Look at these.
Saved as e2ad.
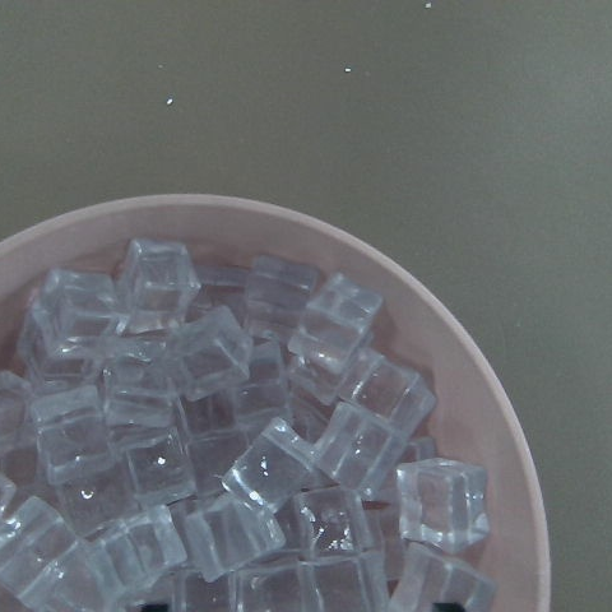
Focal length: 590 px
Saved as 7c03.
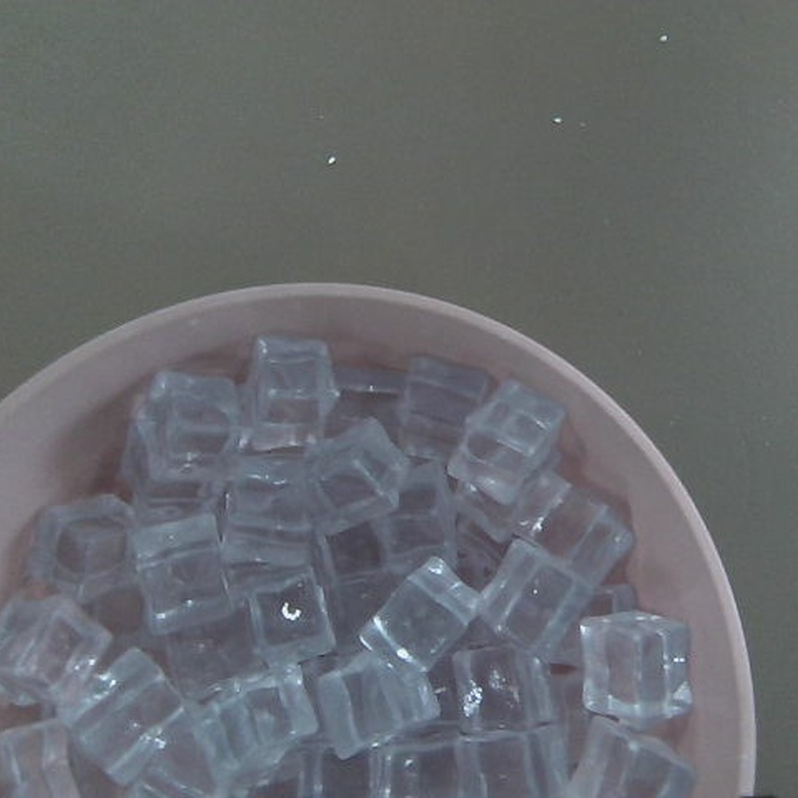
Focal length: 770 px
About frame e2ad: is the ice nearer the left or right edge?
right
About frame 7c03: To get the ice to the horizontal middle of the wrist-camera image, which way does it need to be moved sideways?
left
